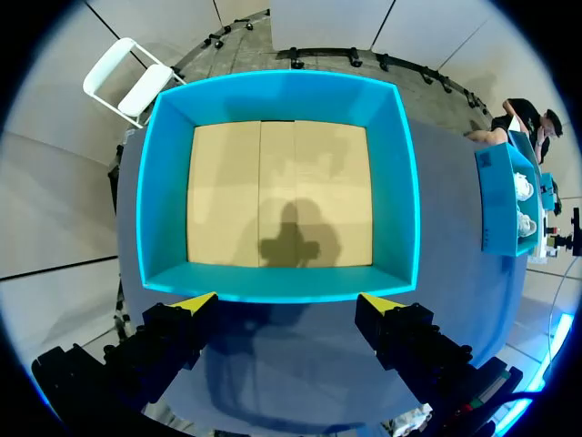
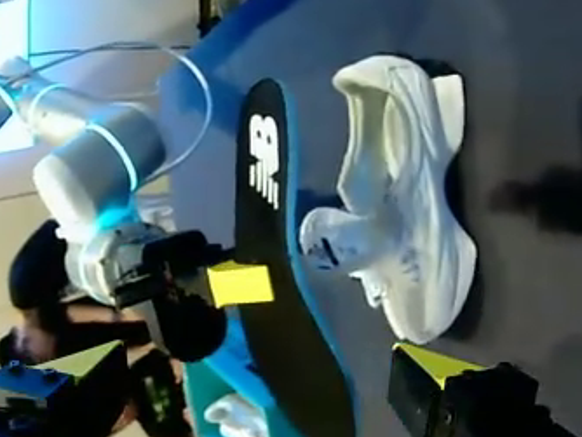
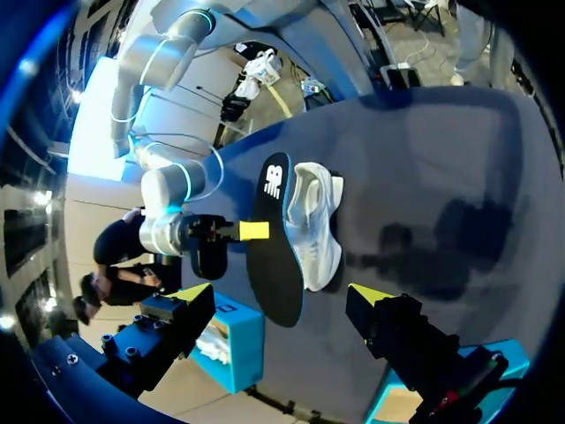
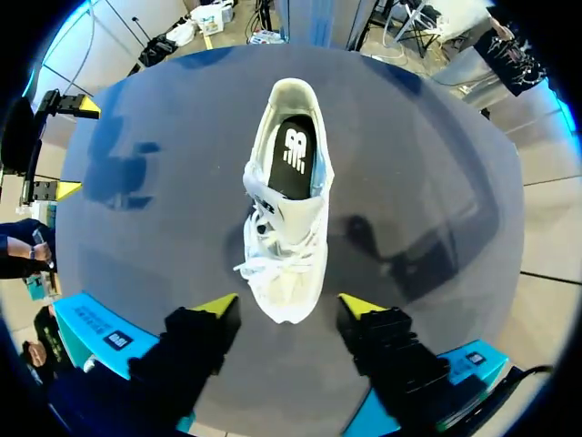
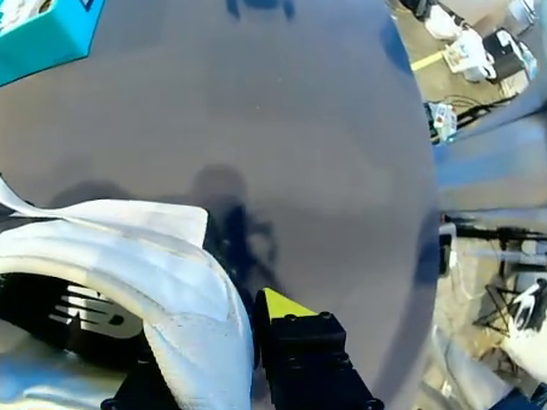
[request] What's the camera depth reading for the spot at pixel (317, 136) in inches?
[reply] 15 inches
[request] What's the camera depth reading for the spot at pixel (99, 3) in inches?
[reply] 11 inches
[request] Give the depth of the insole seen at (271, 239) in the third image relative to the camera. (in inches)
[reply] 10 inches
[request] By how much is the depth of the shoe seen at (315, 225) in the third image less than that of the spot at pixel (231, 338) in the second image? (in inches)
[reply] 14 inches
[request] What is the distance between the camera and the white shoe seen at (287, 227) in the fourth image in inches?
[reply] 7 inches
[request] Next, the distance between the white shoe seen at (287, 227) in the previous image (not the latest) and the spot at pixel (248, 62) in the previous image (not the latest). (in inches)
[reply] 14 inches
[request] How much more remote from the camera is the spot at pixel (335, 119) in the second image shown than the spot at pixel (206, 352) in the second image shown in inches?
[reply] 6 inches
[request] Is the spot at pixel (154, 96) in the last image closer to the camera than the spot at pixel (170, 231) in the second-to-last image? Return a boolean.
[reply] false
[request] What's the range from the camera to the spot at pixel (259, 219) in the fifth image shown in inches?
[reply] 14 inches
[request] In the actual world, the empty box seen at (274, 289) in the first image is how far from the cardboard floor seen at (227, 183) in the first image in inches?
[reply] 8 inches
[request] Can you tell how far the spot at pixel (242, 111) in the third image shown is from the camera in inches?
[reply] 84 inches
